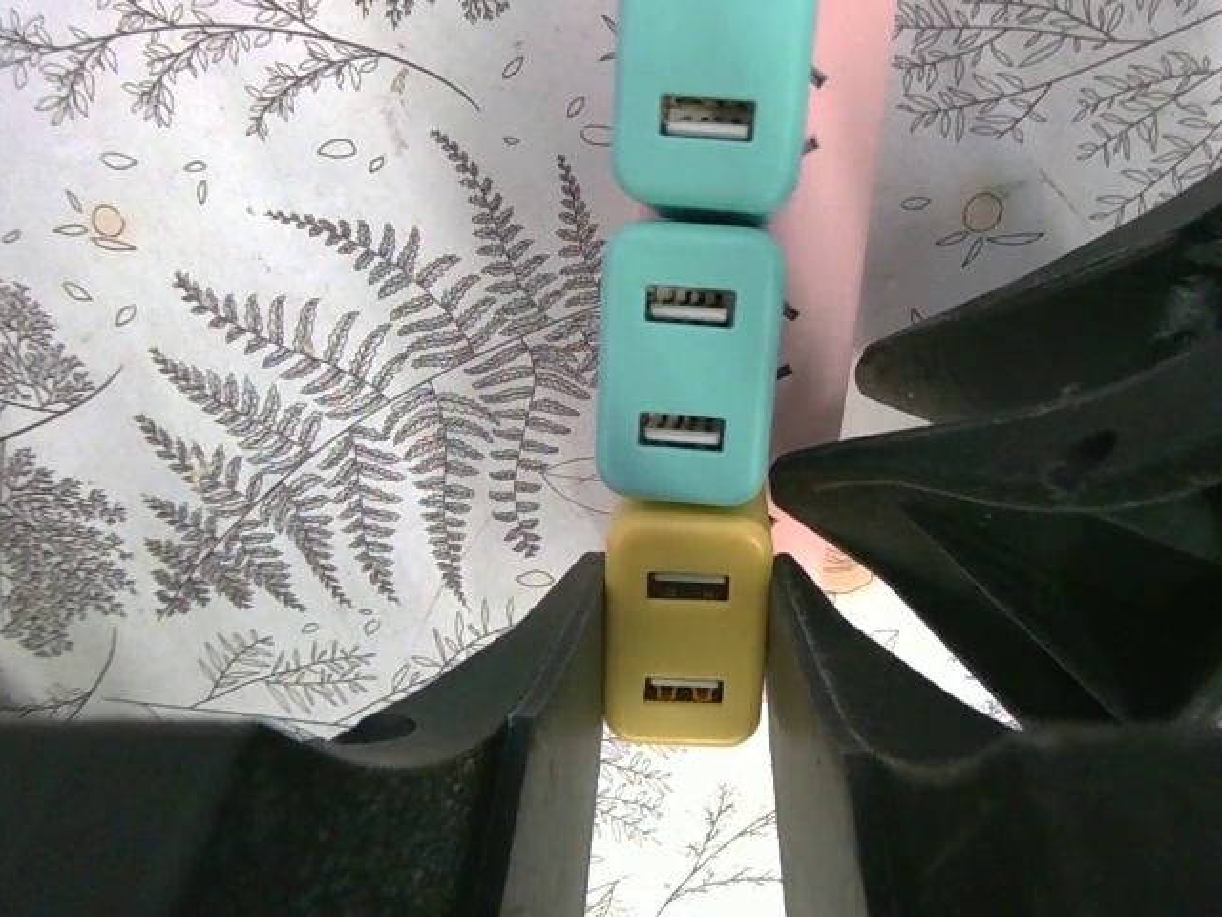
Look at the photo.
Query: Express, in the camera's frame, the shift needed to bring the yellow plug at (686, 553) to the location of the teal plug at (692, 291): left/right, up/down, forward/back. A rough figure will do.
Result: Right 0 centimeters; up 4 centimeters; back 1 centimeter.
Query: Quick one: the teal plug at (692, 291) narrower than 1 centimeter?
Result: No.
